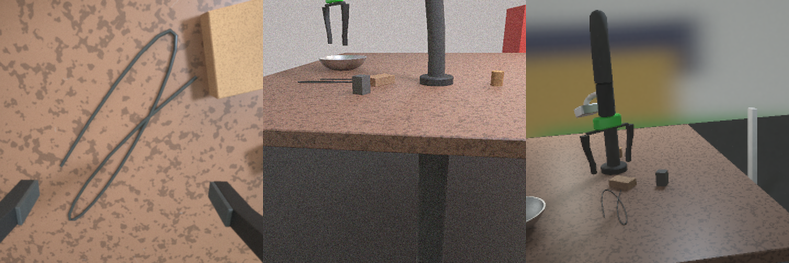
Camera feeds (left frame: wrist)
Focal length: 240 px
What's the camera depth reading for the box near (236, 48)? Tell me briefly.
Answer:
About 19.6 cm from the camera.
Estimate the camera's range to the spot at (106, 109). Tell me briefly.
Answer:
Around 23.2 cm.
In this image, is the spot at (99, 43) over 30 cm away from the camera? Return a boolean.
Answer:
false
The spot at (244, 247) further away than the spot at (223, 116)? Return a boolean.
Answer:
true
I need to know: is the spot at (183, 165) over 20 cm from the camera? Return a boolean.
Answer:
true
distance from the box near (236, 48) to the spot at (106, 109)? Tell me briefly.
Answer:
About 12.1 cm, straight-line.
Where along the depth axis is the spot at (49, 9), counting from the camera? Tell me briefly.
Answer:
Roughly 20.3 cm from the viewpoint.
